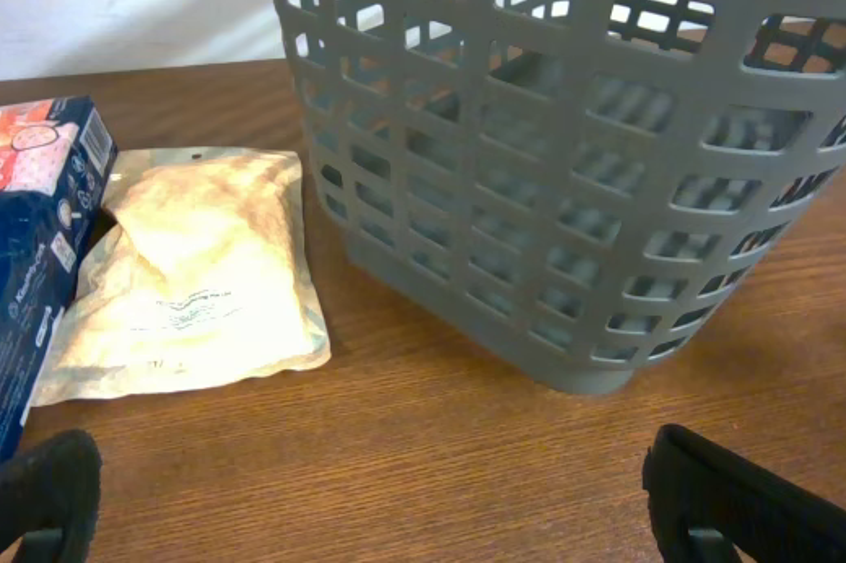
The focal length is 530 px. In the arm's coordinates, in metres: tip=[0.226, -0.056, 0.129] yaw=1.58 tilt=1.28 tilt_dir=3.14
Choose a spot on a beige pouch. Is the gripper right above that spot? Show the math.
Beige pouch: pixel (192, 316)
Going straight down, the gripper lands: below the picture
Error right in the picture ≈ -0.105 m
Error up in the picture ≈ 0.148 m
Picture right, in the arm's axes = (cos(yaw), sin(yaw)) = (cos(1.58), sin(1.58)) = (-0.009, 1.000)
Picture up, in the arm's axes = (-sin(yaw), cos(yaw)) = (-1.000, -0.009)
Move = error right × picture right + error up × picture up = -0.105 × (-0.009, 1.000) + 0.148 × (-1.000, -0.009) = (-0.147, -0.106) m
Target = tip + move = (0.226, -0.056) + (-0.147, -0.106) = (0.079, -0.162) m
Distance to move = √((-0.147)² + (-0.106)²) = 0.181 m
Lined up (within 0.02 m)? 0.181 ≥ 0.02, so no
